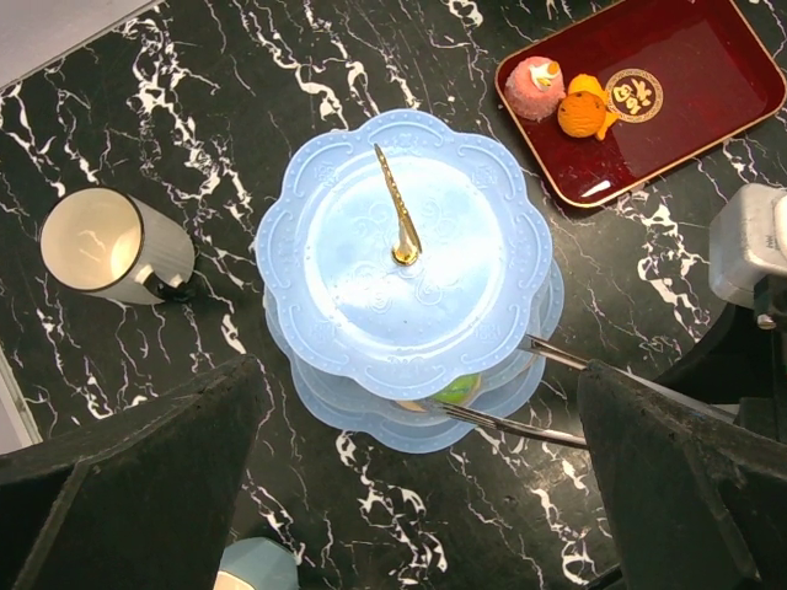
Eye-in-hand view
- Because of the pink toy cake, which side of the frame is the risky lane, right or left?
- right
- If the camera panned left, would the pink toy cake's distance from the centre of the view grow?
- yes
